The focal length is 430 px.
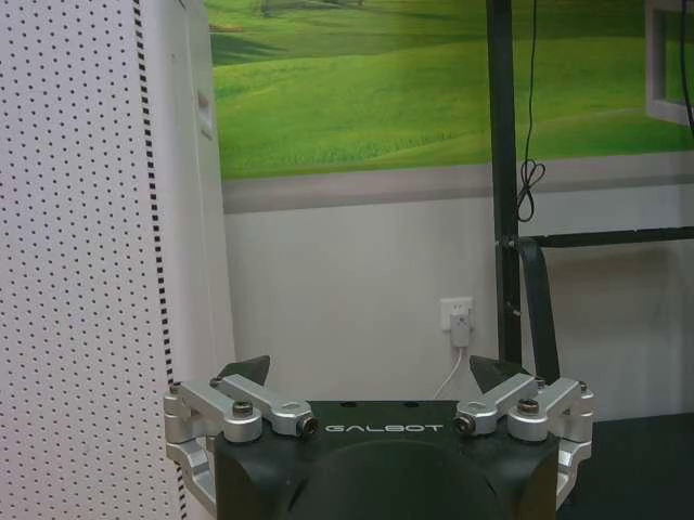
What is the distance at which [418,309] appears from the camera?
1.11 metres

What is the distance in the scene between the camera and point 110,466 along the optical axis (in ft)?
1.92

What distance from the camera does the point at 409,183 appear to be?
1.09 meters

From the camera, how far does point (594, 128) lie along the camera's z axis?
1.08 m

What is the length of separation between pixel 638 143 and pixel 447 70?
530mm

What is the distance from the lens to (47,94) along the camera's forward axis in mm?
543

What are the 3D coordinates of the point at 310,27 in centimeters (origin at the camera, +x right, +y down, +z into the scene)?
(-9.1, -59.5, 104.9)

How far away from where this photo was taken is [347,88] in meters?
1.06

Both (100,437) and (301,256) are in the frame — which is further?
(301,256)

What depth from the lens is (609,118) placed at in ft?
3.55

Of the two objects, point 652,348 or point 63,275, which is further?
point 652,348

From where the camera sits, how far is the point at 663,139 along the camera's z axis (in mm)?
1090

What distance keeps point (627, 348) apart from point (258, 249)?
101.8 cm

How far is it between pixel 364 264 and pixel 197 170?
53.1 centimetres

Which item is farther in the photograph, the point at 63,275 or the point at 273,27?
the point at 273,27

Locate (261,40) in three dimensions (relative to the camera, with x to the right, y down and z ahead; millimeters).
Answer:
(-211, -562, 1048)

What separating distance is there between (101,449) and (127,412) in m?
0.06

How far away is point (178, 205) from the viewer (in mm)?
587

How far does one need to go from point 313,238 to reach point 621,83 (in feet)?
2.89

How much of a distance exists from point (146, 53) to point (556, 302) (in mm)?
1062

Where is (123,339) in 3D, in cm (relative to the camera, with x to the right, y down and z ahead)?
(-30.1, 9.7, 57.1)
